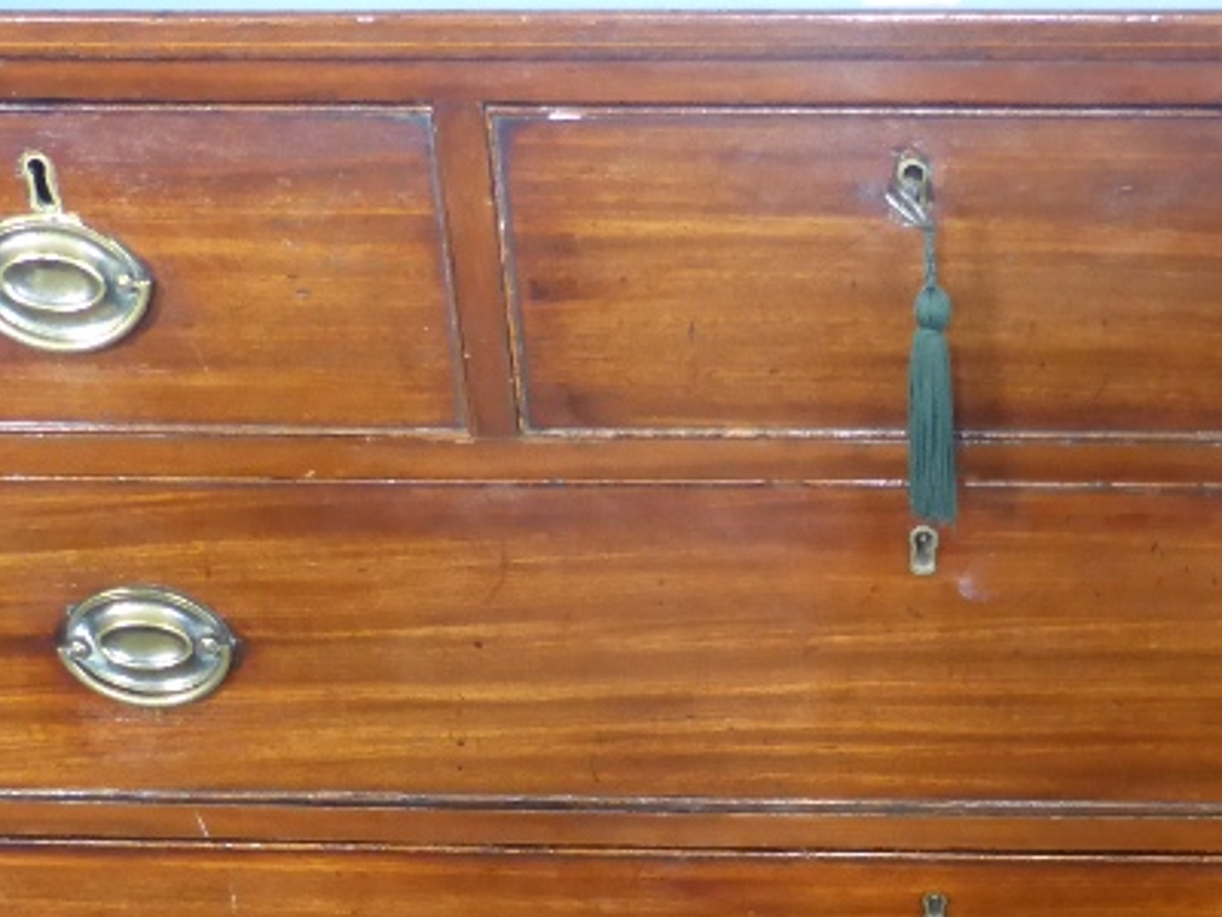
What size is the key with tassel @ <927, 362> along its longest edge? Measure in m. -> 0.17 m.
